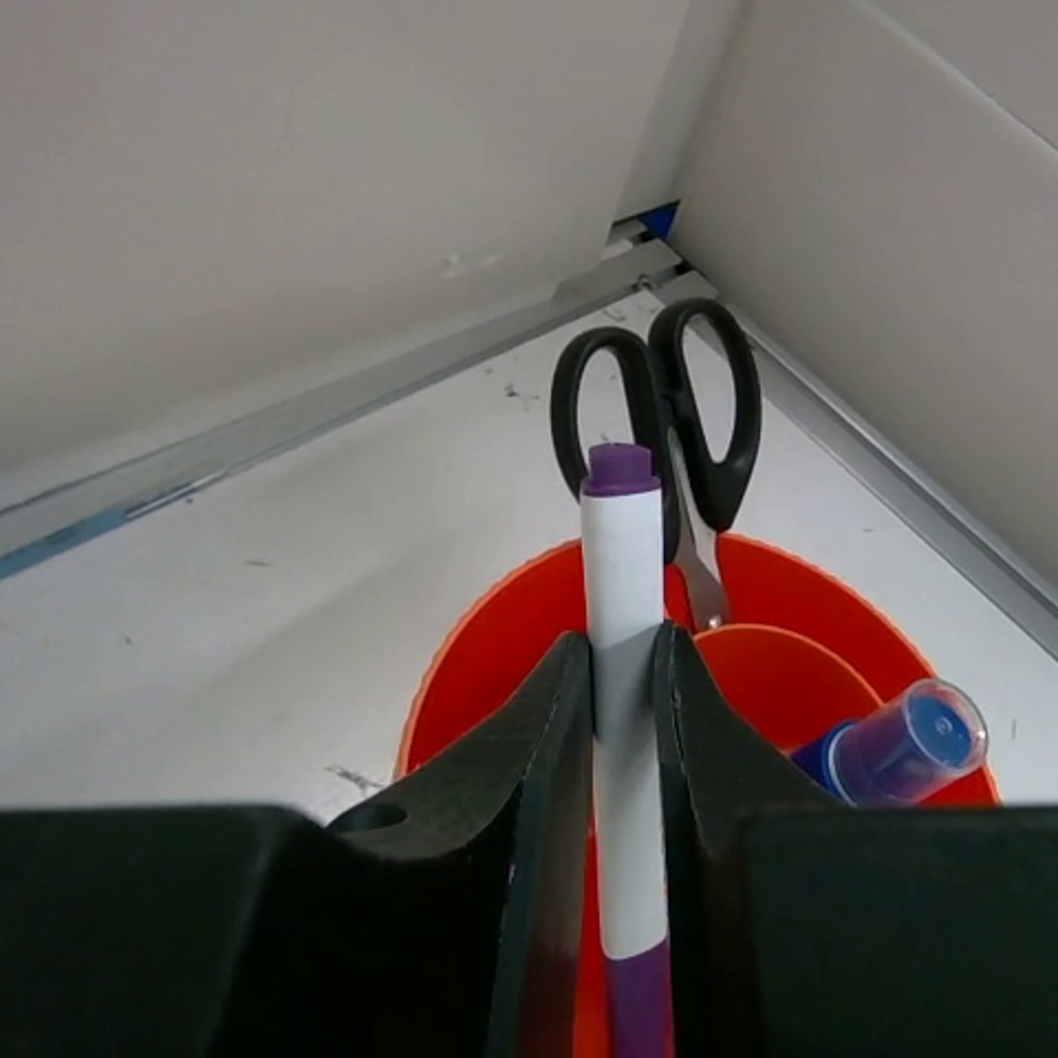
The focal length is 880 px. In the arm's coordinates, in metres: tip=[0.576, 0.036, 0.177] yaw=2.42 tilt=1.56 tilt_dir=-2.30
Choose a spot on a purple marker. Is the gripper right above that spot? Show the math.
Purple marker: at (622, 512)
Going straight down, the gripper lands at: (628, 648)
Offset right in the picture: about -0.007 m
Offset up in the picture: about 0.011 m
Picture right, in the arm's axes = (cos(yaw), sin(yaw)) = (cos(2.42), sin(2.42)) = (-0.751, 0.661)
Picture up, in the arm's axes = (-sin(yaw), cos(yaw)) = (-0.661, -0.751)
Move = offset right * picture right + offset up * picture up = -0.007 * (-0.751, 0.661) + 0.011 * (-0.661, -0.751) = (-0.002, -0.013) m
Goal = tip + move = (0.576, 0.036) + (-0.002, -0.013) = (0.574, 0.023) m
Distance to move = sqrt((-0.002)^2 + (-0.013)^2) = 0.013 m
Lined up (within 0.02 m)? 0.013 < 0.02, so yes
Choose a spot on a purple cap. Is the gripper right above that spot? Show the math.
Purple cap: at (622, 468)
Going straight down, the gripper lands at: (628, 648)
Offset right in the picture: about -0.007 m
Offset up in the picture: about 0.016 m
Picture right, in the arm's axes = (cos(yaw), sin(yaw)) = (cos(2.42), sin(2.42)) = (-0.751, 0.661)
Picture up, in the arm's axes = (-sin(yaw), cos(yaw)) = (-0.661, -0.751)
Move = offset right * picture right + offset up * picture up = -0.007 * (-0.751, 0.661) + 0.016 * (-0.661, -0.751) = (-0.005, -0.017) m
Goal = tip + move = (0.576, 0.036) + (-0.005, -0.017) = (0.571, 0.019) m
Distance to move = sqrt((-0.005)^2 + (-0.017)^2) = 0.018 m
Lined up (within 0.02 m)? 0.018 < 0.02, so yes
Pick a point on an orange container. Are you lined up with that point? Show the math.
Orange container: at (505, 633)
Going straight down, the gripper lands at: (628, 648)
Offset right in the picture: about -0.015 m
Offset up in the picture: about 0.036 m
Picture right, in the arm's axes = (cos(yaw), sin(yaw)) = (cos(2.42), sin(2.42)) = (-0.751, 0.661)
Picture up, in the arm's axes = (-sin(yaw), cos(yaw)) = (-0.661, -0.751)
Move = offset right * picture right + offset up * picture up = -0.015 * (-0.751, 0.661) + 0.036 * (-0.661, -0.751) = (-0.013, -0.037) m
Goal = tip + move = (0.576, 0.036) + (-0.013, -0.037) = (0.563, -0.001) m
Distance to move = sqrt((-0.013)^2 + (-0.037)^2) = 0.039 m
Lined up (within 0.02 m)? 0.039 >= 0.02, so no
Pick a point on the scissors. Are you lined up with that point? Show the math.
Scissors: at (666, 424)
Going straight down, the gripper lands at: (628, 648)
Offset right in the picture: about 0.014 m
Offset up in the picture: about 0.081 m
Picture right, in the arm's axes = (cos(yaw), sin(yaw)) = (cos(2.42), sin(2.42)) = (-0.751, 0.661)
Picture up, in the arm's axes = (-sin(yaw), cos(yaw)) = (-0.661, -0.751)
Move = offset right * picture right + offset up * picture up = 0.014 * (-0.751, 0.661) + 0.081 * (-0.661, -0.751) = (-0.064, -0.052) m
Goal = tip + move = (0.576, 0.036) + (-0.064, -0.052) = (0.512, -0.016) m
Distance to move = sqrt((-0.064)^2 + (-0.052)^2) = 0.082 m
Lined up (within 0.02 m)? 0.082 >= 0.02, so no
